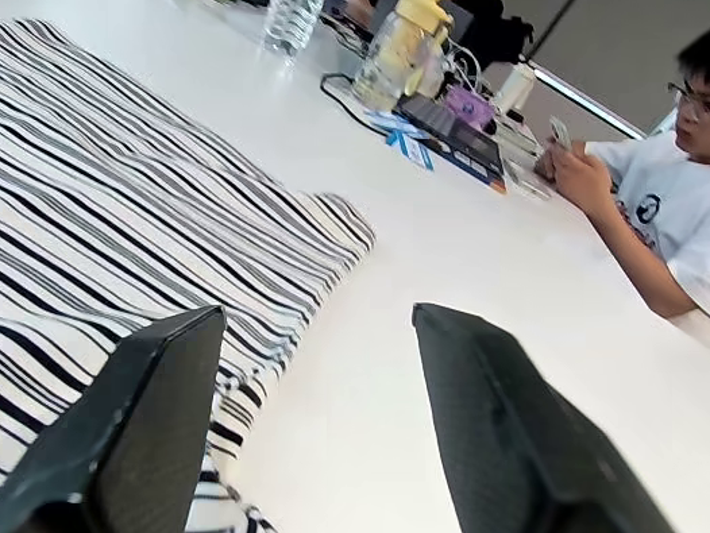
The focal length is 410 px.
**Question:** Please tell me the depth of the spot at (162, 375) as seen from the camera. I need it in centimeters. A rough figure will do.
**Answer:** around 7cm

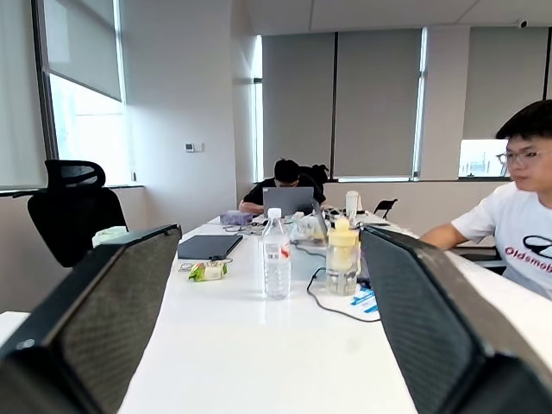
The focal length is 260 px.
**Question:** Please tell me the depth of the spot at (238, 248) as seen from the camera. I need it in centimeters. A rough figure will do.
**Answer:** around 111cm

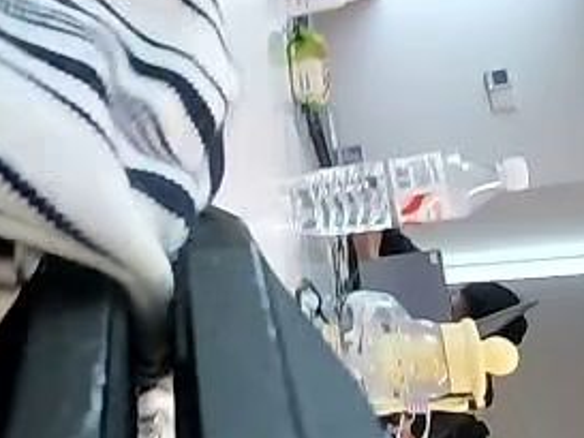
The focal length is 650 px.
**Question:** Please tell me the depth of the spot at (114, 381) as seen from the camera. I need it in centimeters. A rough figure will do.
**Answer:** around 6cm

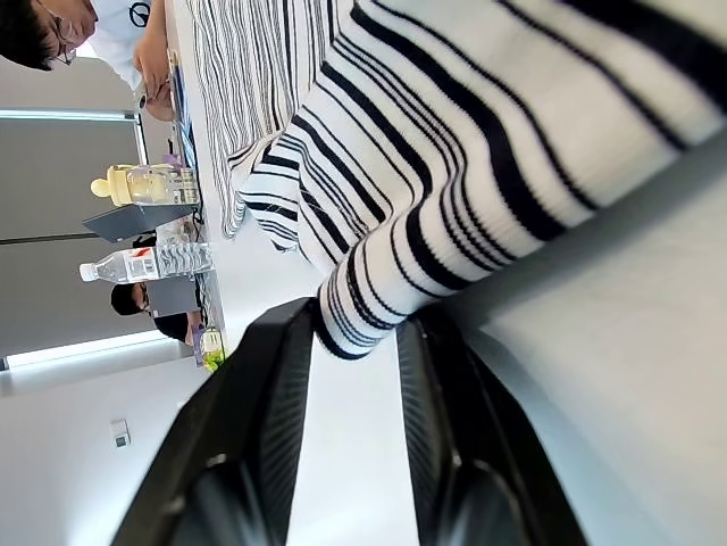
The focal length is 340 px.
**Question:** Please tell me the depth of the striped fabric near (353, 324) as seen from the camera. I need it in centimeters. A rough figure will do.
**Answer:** around 8cm

